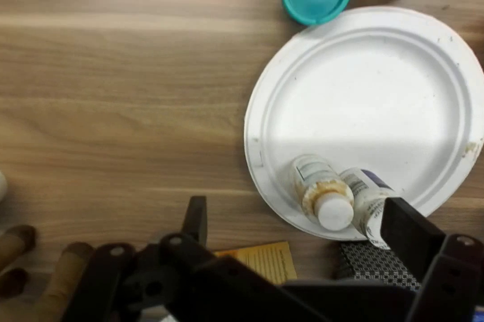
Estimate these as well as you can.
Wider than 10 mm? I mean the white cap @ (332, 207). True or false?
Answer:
true
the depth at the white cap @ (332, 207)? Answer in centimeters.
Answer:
about 24.5 cm
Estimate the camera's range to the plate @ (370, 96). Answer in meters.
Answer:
about 0.309 m
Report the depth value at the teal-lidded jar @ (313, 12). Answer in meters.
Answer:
about 0.243 m
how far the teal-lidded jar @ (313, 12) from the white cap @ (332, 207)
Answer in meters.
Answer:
about 0.145 m
